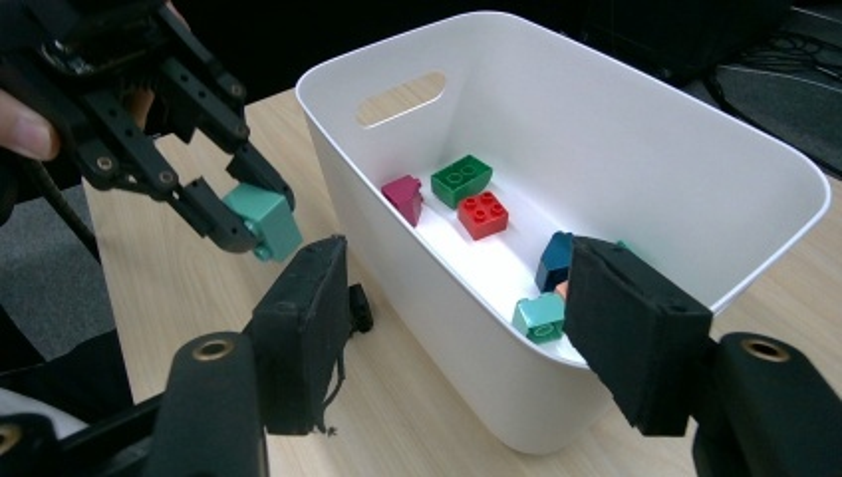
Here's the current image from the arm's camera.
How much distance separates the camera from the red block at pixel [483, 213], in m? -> around 0.358 metres
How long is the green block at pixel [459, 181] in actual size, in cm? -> around 5.2 centimetres
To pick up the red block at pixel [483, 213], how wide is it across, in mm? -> around 36 millimetres
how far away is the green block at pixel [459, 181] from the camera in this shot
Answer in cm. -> around 38.3 centimetres
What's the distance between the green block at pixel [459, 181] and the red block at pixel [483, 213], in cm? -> around 4.2 centimetres
